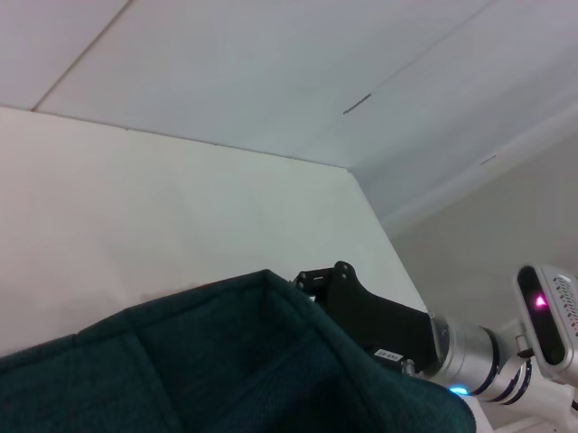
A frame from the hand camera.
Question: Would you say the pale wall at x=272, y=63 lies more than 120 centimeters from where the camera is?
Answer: No.

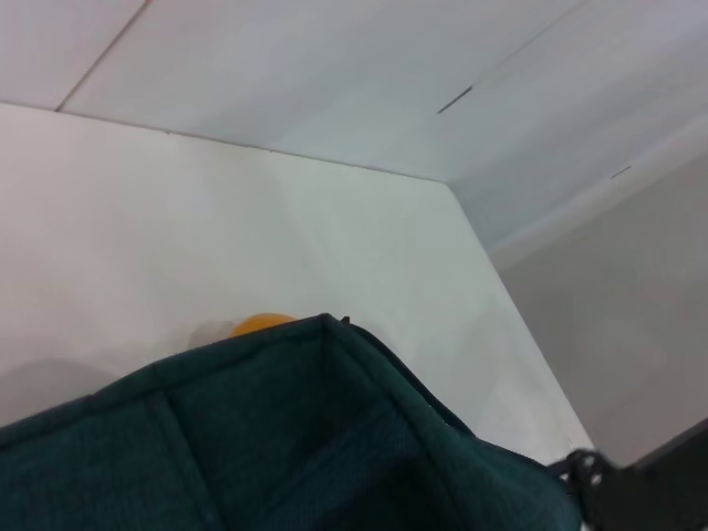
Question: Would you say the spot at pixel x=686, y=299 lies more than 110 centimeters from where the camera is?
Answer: Yes.

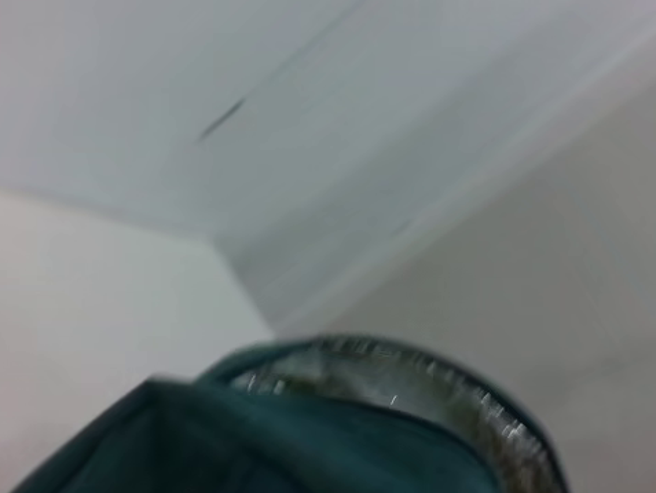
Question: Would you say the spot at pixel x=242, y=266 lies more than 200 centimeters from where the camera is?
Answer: No.

